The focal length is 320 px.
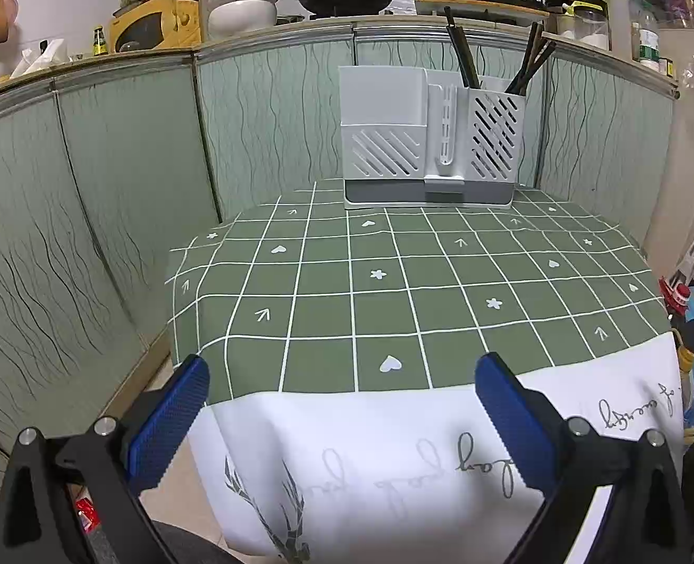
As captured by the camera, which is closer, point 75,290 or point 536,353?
point 536,353

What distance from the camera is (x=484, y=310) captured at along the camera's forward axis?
24.8 cm

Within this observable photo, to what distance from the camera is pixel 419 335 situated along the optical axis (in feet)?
0.765

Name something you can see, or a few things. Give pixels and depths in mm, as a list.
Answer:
- green checked cloth (394, 279): 286 mm
- white slotted utensil holder (430, 148): 368 mm

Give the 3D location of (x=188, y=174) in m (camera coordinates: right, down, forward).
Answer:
(-0.436, -0.293, 0.777)

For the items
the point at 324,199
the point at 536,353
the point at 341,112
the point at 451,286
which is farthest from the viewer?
the point at 324,199

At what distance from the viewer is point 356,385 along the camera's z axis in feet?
0.652

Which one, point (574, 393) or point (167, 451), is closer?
point (167, 451)

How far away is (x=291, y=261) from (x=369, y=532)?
0.250 meters

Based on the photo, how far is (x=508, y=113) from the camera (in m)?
0.327

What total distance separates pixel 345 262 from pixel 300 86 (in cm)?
58.8

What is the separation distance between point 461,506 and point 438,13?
1103 mm

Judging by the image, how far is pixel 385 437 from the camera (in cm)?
16.6

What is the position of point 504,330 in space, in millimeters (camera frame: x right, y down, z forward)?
(123, 38, 229)

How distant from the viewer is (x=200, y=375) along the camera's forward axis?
0.103 meters

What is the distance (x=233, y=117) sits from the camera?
2.457 feet

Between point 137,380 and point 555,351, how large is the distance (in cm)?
82.9

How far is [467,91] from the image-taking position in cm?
31.7
